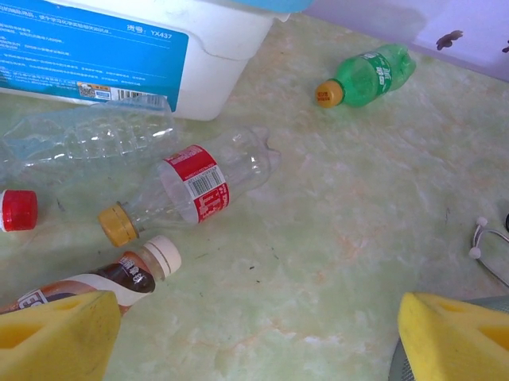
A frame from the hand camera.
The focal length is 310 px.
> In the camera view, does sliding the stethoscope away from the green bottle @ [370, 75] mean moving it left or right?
right
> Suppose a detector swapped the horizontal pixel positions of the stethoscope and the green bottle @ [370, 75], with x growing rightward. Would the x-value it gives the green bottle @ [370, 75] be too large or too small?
too large
